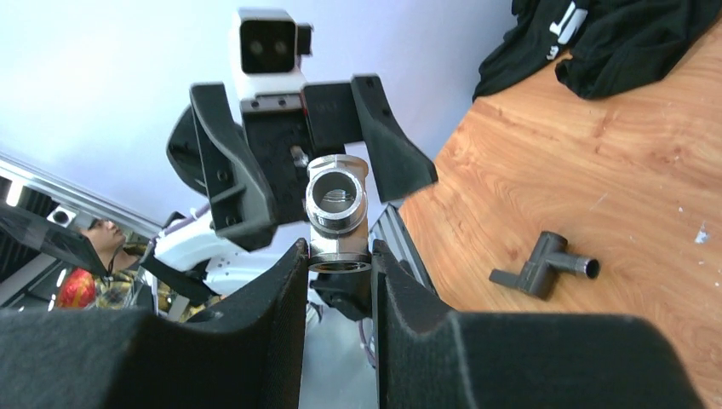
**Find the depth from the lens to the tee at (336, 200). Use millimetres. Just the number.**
136

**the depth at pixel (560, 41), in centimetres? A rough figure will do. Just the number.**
50

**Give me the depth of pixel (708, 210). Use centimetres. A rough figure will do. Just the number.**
27

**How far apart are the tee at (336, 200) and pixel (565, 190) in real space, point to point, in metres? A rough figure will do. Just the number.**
0.35

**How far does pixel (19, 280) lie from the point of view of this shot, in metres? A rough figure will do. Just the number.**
3.65

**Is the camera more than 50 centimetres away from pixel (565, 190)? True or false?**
False.

